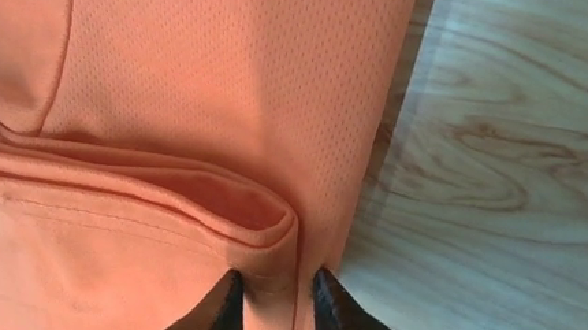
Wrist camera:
Give me the fingertip distance to the orange t-shirt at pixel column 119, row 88.

That's about 2.7 in.

